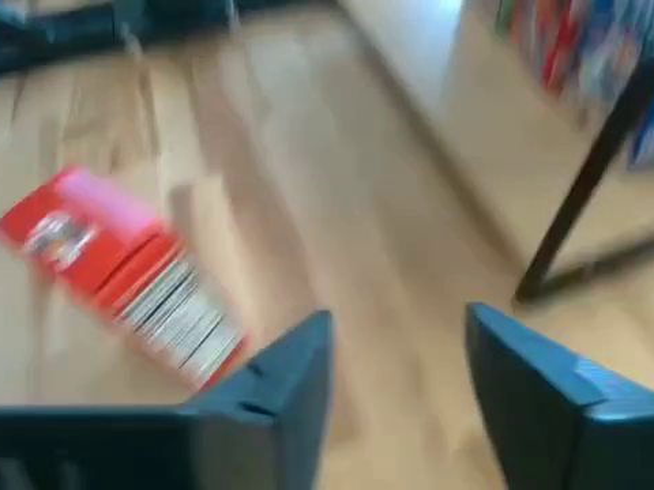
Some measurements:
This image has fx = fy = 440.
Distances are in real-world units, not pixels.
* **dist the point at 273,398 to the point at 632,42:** 26.9 cm
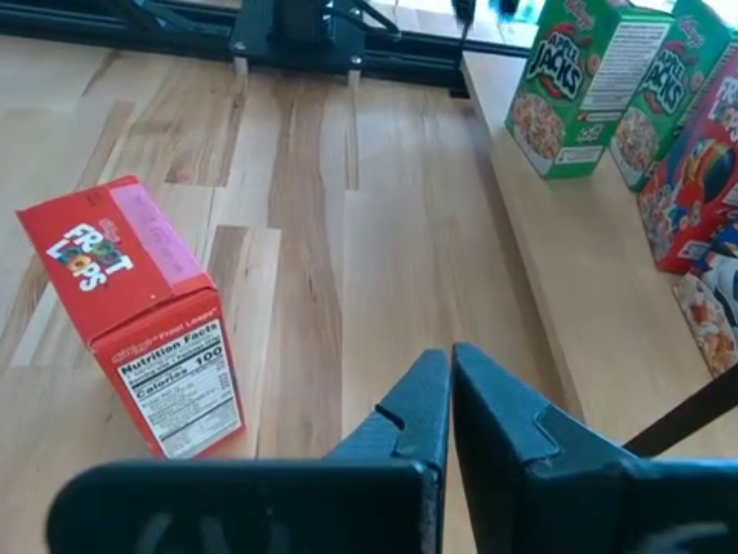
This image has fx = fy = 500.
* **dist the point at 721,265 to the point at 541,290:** 9.7 cm
